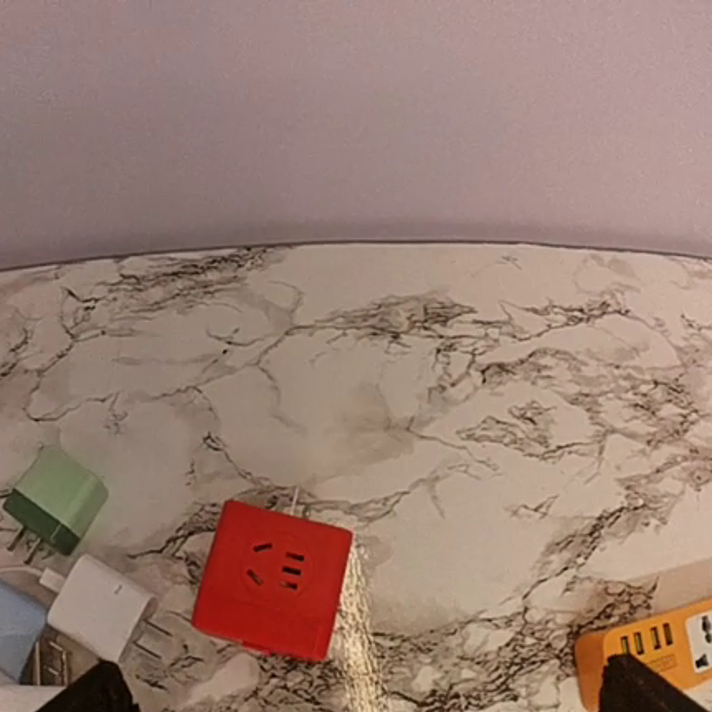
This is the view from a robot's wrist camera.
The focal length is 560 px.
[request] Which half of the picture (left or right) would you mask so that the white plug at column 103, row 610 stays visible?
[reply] right
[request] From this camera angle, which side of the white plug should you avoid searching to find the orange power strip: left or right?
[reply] left
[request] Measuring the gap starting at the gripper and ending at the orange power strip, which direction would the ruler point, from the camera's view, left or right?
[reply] right
